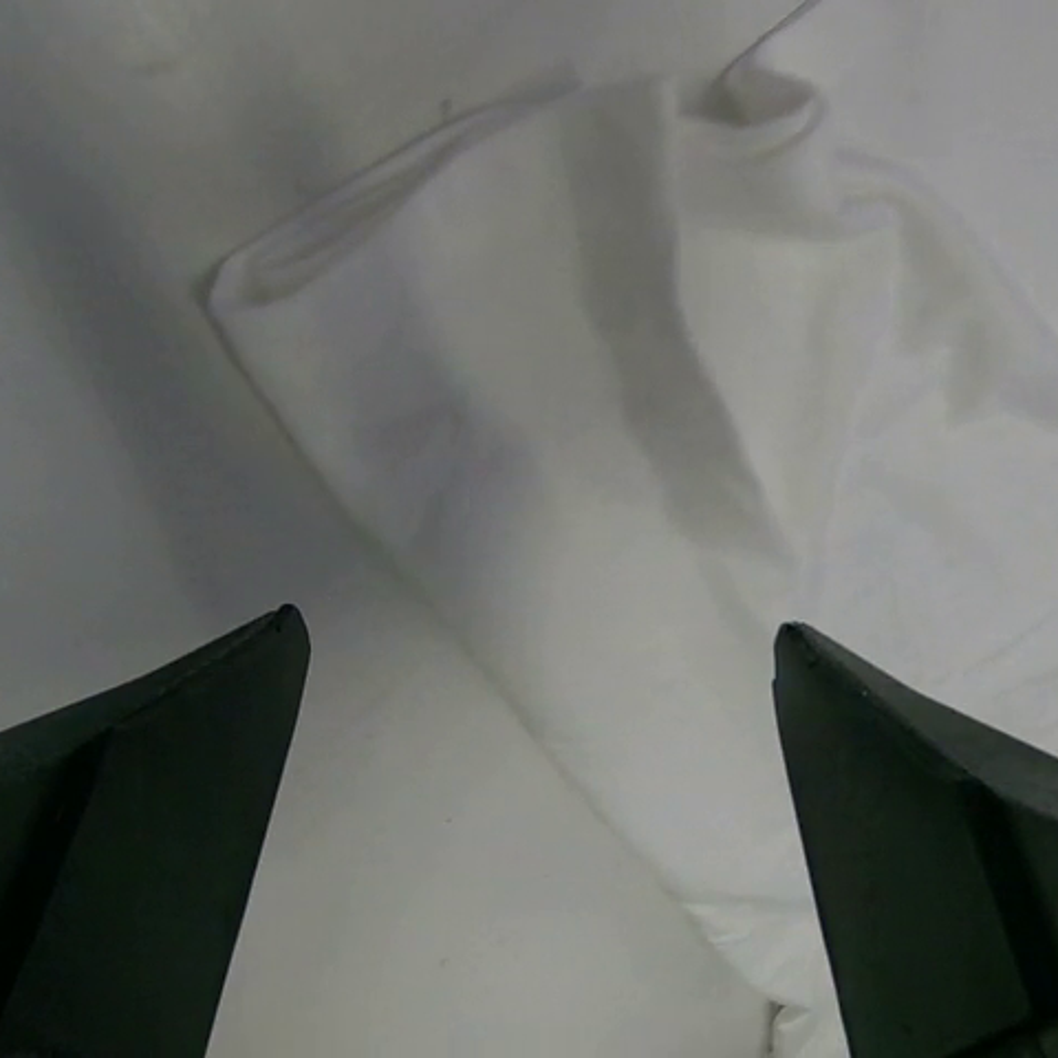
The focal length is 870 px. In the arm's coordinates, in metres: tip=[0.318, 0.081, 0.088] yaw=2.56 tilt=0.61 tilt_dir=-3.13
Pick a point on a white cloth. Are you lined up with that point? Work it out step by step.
White cloth: at (671, 369)
Going straight down, the gripper lands at: (388, 461)
Gap right in the picture ≈ 0.079 m
Gap up in the picture ≈ 0.010 m
Picture right, in the arm's axes = (cos(yaw), sin(yaw)) = (cos(2.56), sin(2.56)) = (-0.836, 0.549)
Picture up, in the arm's axes = (-sin(yaw), cos(yaw)) = (-0.549, -0.836)
Move = gap right × picture right + gap up × picture up = 0.079 × (-0.836, 0.549) + 0.010 × (-0.549, -0.836) = (-0.072, 0.035) m
Goal = tip + move = (0.318, 0.081) + (-0.072, 0.035) = (0.246, 0.116) m
Distance to move = √((-0.072)² + 0.035²) = 0.080 m
Lined up (within 0.02 m)? 0.080 ≥ 0.02, so no
